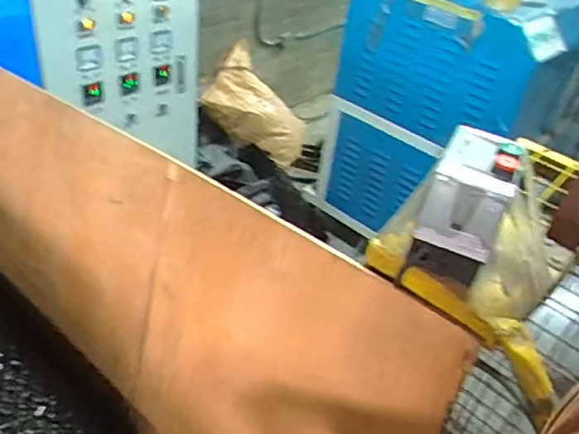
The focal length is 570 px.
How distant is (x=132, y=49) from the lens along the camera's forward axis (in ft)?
6.332

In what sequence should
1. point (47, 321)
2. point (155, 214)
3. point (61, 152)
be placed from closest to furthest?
1. point (155, 214)
2. point (61, 152)
3. point (47, 321)

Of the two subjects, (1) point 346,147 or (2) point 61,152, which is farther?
(1) point 346,147

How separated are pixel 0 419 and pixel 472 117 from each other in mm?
1806

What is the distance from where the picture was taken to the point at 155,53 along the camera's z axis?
2.011 metres

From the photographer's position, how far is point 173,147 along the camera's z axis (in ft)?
7.793

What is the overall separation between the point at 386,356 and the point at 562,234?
0.288m

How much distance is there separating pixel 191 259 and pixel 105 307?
26.1 centimetres

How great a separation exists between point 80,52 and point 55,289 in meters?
0.967

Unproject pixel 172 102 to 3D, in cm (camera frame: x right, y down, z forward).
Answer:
(-46.1, -45.2, 223.2)

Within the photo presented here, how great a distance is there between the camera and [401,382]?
0.706 metres

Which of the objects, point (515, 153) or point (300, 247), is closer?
point (515, 153)

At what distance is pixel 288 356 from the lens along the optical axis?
0.817m

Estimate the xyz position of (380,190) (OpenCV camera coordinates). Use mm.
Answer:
(391, -112, 2426)

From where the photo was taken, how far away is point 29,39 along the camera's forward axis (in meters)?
1.405

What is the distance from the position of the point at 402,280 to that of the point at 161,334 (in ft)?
1.603

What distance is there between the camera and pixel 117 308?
103.2cm

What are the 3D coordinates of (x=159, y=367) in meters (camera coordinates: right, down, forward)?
(-0.235, 0.272, 1.024)

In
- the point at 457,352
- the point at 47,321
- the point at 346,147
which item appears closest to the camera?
the point at 457,352

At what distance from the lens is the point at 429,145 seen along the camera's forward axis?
6.852 feet

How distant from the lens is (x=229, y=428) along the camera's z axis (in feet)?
3.114

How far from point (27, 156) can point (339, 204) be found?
1.668m

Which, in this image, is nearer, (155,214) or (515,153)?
(515,153)
